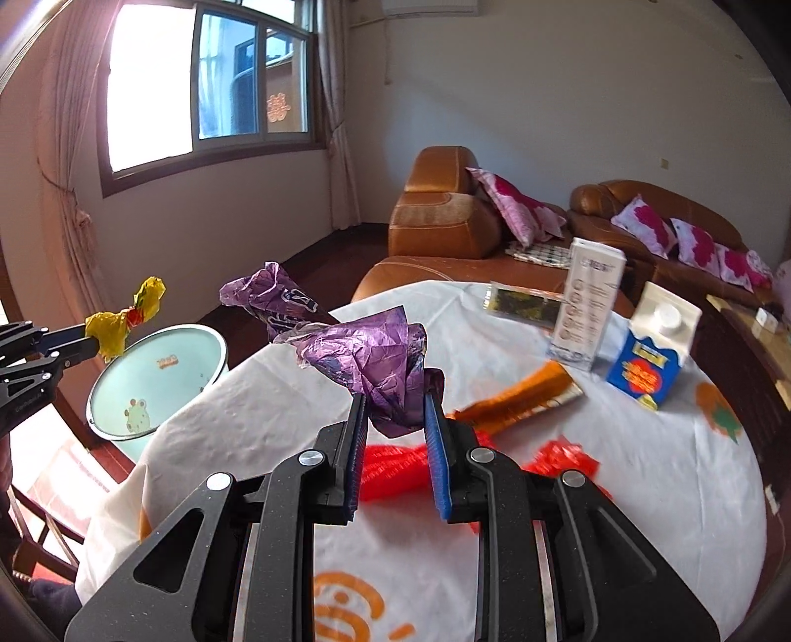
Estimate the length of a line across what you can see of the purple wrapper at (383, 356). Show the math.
Actual span ~ 3.9 cm
Edges: (351, 391), (414, 324)
Span in pixels = sqrt((414 - 351)**2 + (391 - 324)**2) = 92 px
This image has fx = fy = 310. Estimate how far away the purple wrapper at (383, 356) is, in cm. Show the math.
Distance = focal length * actual span / span in pixels = 310 * 3.9 / 92 = 13.1 cm
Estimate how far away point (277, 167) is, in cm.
171.6
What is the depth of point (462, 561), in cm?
14.1
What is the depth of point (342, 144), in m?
2.200
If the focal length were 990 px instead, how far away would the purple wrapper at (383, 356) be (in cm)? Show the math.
Distance = focal length * actual span / span in pixels = 990 * 3.9 / 92 = 42.0 cm
